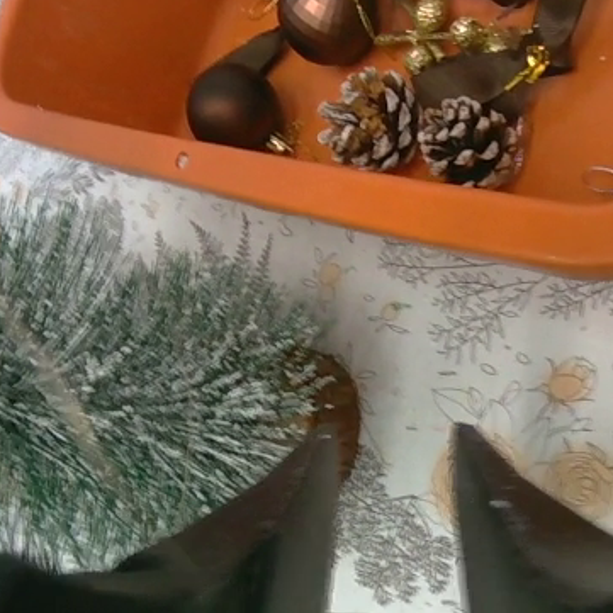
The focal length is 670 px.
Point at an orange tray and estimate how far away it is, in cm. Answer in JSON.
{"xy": [107, 29], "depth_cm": 35.8}
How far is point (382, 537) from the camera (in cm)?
28.6
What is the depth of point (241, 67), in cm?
33.0
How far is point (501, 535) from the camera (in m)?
0.086
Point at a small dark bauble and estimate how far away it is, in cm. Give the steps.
Location: (321, 28)
Edge pixels: (279, 11), (376, 11)
Size in pixels = 376 − 279 = 97 px
True size ≈ 4.6 cm
Distance = focal length × true size / size in pixels = 670 × 4.6 / 97 = 31.8 cm
